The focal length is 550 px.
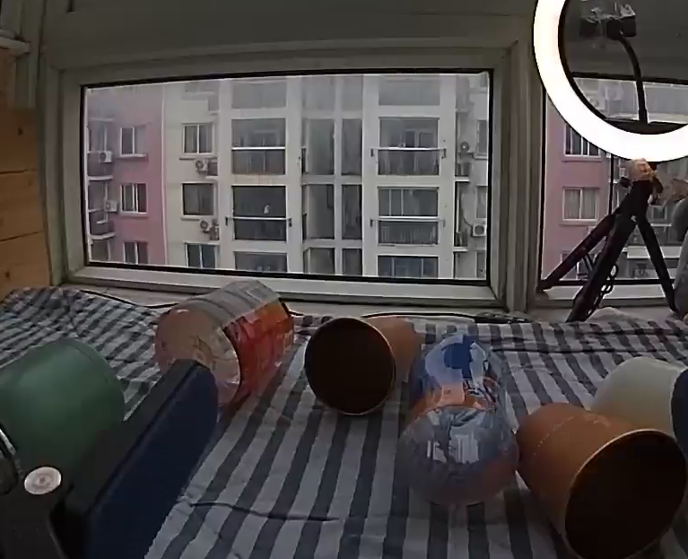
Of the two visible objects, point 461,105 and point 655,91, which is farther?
point 461,105

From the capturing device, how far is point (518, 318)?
62.2 cm

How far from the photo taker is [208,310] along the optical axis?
398 millimetres

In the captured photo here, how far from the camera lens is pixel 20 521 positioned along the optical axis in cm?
6.5

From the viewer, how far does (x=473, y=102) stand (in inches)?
26.78

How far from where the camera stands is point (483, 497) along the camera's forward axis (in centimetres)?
28.3

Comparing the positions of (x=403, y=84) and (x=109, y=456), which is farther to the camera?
(x=403, y=84)

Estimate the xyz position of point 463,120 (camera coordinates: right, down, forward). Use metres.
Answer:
(0.153, -0.206, 0.689)

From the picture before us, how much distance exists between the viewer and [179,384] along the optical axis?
0.10 m

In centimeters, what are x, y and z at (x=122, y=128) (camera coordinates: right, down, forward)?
(-34.9, -21.8, 78.7)

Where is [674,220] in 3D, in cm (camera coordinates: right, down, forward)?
(40.2, -6.5, 59.1)

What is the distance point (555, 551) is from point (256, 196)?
0.63m

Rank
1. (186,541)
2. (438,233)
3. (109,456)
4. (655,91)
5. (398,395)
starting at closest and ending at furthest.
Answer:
1. (109,456)
2. (186,541)
3. (398,395)
4. (655,91)
5. (438,233)

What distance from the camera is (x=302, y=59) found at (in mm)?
678

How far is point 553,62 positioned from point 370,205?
1.003 feet

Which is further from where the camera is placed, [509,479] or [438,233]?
[438,233]

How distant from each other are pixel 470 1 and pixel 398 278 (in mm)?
378

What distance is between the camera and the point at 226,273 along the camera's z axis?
80.5 centimetres

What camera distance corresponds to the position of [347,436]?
1.218 feet

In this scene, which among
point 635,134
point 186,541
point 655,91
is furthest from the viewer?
point 655,91

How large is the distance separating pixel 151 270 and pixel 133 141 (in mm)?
196

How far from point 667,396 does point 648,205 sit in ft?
1.37

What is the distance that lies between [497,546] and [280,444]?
0.539 feet
